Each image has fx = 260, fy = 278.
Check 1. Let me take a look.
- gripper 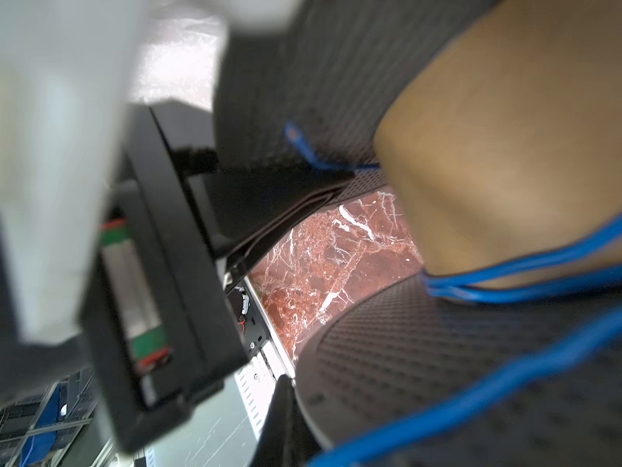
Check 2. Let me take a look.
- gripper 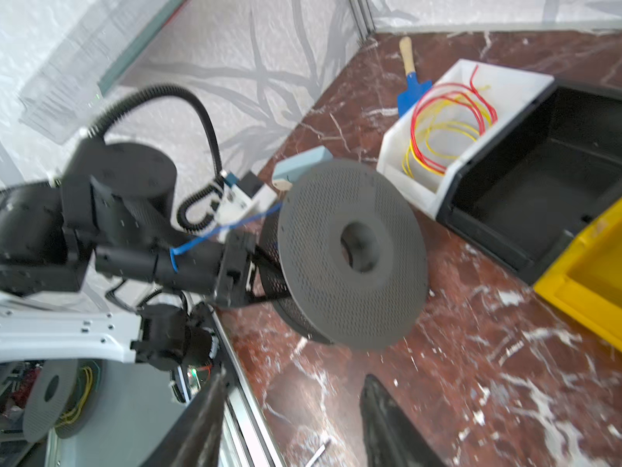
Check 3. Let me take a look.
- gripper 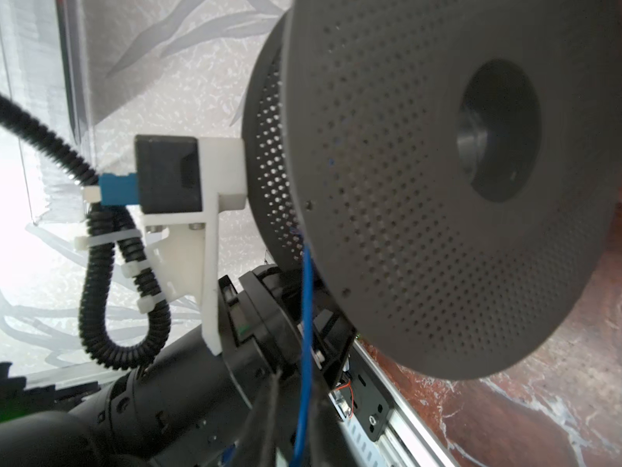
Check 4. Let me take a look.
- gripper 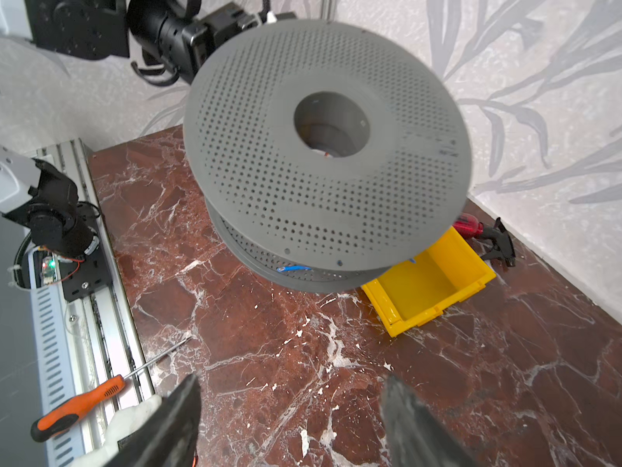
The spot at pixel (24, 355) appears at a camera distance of 35.3 cm.
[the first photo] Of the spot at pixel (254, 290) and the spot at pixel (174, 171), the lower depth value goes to the spot at pixel (174, 171).
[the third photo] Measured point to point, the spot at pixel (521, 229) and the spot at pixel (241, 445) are 13.6 cm apart.
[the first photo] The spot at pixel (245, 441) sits 44.5 cm from the camera.
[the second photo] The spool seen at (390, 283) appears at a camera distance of 30.1 cm.
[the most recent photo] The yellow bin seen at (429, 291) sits 49.2 cm from the camera.
